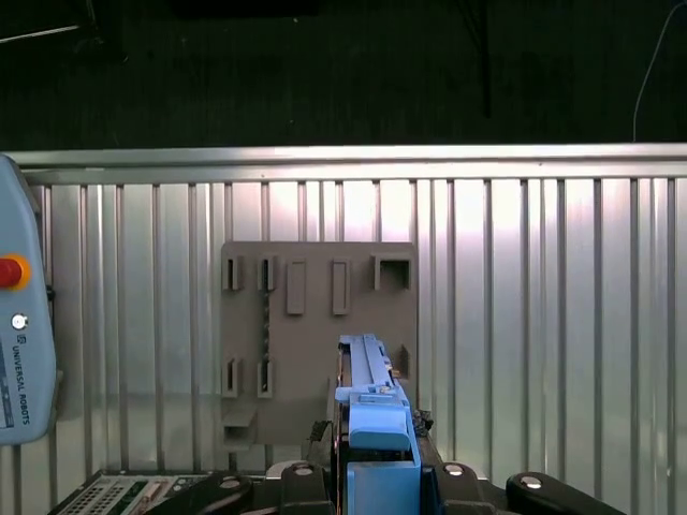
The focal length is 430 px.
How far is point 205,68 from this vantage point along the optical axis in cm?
127.7

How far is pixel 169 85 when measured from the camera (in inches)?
50.32

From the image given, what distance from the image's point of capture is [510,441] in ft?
1.506

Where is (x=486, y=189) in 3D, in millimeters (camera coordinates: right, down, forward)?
(154, -78, 456)

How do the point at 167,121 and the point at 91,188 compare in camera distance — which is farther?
the point at 167,121

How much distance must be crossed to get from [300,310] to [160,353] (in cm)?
16.2

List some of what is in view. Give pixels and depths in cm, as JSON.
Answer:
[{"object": "teach pendant", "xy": [22, 323], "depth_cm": 41.6}, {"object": "grey holder fixture", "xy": [317, 333], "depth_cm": 44.6}]

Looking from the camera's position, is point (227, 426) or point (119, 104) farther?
point (119, 104)

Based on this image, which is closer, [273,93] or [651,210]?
[651,210]

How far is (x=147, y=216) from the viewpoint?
1.496ft

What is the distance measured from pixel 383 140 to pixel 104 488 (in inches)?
43.50

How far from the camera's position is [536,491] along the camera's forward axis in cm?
10.0

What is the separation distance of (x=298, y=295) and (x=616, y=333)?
1.133 ft

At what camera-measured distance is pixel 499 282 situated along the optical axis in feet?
1.496

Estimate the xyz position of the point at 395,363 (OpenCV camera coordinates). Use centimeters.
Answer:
(5.4, 10.5, 44.3)

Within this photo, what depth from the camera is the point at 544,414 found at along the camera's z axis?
458mm

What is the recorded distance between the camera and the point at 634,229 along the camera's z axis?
0.454 metres

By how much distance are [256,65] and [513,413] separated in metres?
1.203
